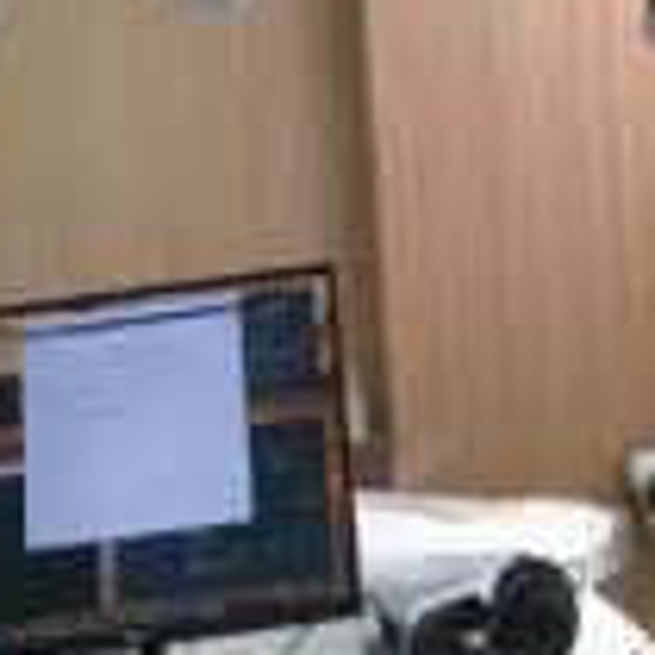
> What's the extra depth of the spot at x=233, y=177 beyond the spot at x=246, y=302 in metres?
About 1.54m.
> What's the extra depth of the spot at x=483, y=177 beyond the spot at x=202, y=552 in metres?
About 1.51m.
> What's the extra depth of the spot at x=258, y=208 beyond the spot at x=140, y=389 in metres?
About 1.56m.
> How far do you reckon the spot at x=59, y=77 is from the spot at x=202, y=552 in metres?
About 1.79m.
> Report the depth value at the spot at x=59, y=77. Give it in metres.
About 2.52m.
